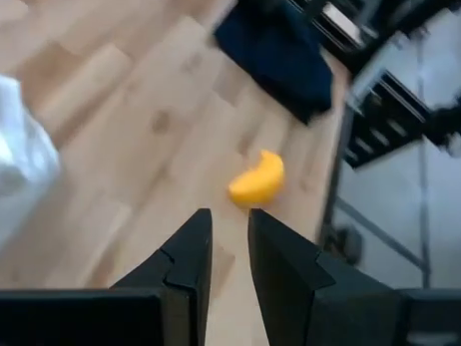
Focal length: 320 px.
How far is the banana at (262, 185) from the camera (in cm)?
39.8
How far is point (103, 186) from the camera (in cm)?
32.1
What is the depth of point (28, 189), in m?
0.26
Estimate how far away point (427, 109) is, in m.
0.74
